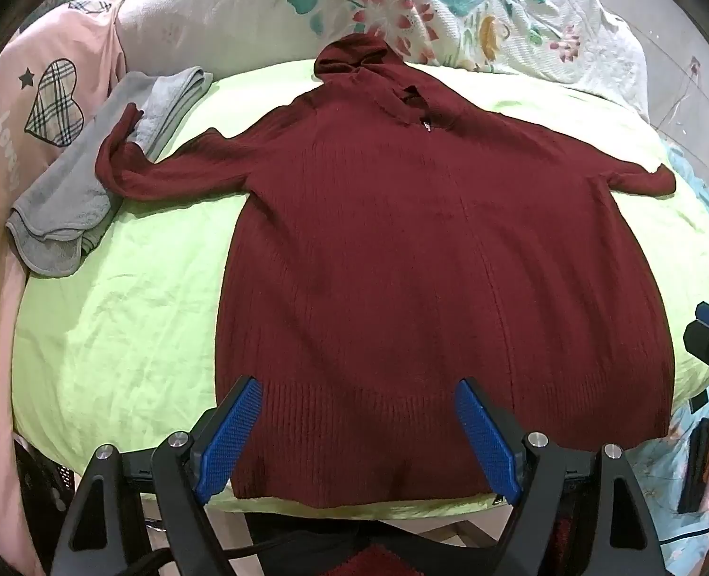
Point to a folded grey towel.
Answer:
[84,191]

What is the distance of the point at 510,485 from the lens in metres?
0.057

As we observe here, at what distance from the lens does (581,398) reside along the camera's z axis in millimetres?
159

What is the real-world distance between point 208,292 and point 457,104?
0.407 meters

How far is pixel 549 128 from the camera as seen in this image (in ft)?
1.264

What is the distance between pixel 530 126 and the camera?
0.355 m

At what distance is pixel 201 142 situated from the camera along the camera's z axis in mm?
348

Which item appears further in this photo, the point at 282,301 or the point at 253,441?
the point at 282,301

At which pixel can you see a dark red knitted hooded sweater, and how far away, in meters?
(411, 248), 0.240 meters

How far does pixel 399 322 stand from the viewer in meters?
0.206

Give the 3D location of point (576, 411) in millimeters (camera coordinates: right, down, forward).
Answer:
(164, 89, 155)

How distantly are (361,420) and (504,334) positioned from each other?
121 mm

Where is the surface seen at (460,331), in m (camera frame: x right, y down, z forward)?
(0.076, 0.030, 0.198)

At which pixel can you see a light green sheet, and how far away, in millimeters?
(127, 314), 242 millimeters

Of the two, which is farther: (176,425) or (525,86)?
(525,86)

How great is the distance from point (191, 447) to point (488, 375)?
0.180 m

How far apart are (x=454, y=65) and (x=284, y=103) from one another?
0.391 m

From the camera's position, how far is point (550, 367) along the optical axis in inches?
6.95

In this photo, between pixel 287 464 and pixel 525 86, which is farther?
pixel 525 86

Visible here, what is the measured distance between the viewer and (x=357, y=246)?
0.244 metres
